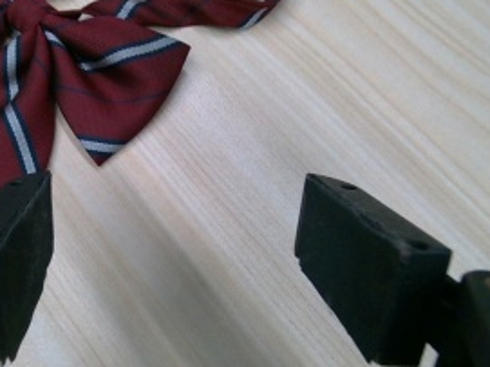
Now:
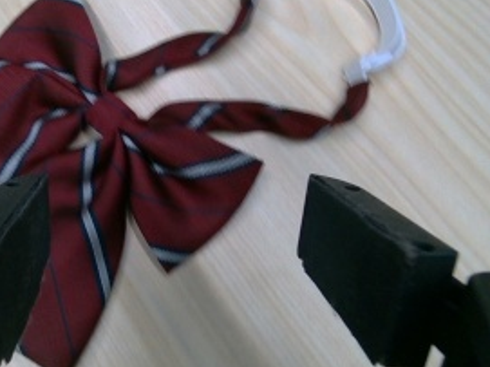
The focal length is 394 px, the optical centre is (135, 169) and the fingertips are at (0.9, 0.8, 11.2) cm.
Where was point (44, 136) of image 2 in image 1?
out of view
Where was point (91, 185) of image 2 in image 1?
[16, 83]
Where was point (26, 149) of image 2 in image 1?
out of view
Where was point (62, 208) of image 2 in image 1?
out of view
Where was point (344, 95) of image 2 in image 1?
out of view
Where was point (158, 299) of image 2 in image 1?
[90, 192]
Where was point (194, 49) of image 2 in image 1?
out of view
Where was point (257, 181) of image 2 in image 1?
[186, 66]
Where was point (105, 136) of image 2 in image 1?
[26, 31]
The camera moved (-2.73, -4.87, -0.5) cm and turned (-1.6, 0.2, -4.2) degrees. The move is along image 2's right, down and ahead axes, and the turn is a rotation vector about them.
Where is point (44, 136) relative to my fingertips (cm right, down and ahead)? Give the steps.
In image 1: out of view, so can't triangulate
Depth by eye ≈ 16.3 cm
Right of the camera = (x - centre x) × depth / focal length = (44 - 135) × 16.3 / 394 = -3.8 cm
Down from the camera = (y - centre y) × depth / focal length = (136 - 169) × 16.3 / 394 = -1.4 cm
Offset = (right, down, depth) - fingertips = (-3.8, -1.4, 16.3) - (0.9, 0.8, 11.2) = (-4.7, -2.2, 5.1) cm
Between the fingers? no
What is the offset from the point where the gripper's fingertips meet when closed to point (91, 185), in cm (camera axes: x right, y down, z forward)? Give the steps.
In image 1: (16, 83)
Lens distortion: small
Without the rotation = (16, 83) rotated by (1.6, -0.2, 4.2) degrees = (21, 63)
Parallax in y = 63 - 185 = -122 px
Pixels from centre = 63 - 169 = -106 px
Depth = (focal length × move down - pixels from centre × move ahead) / parallax = (394 × (-4.87) - (-106) × (-0.5)) / (-122) = (-1918.78 - 53) / (-122) = -1971.78 / (-122) = 16.2 cm
Right of the camera = (x - centre x) × depth / focal length = (91 - 135) × 16.2 / 394 = -1.8 cm
Down from the camera = (y - centre y) × depth / focal length = (185 - 169) × 16.2 / 394 = 0.7 cm
Offset = (right, down, depth) - fingertips = (-1.8, 0.7, 16.2) - (0.9, 0.8, 11.2) = (-2.7, -0.1, 5.0) cm
Between the fingers? no
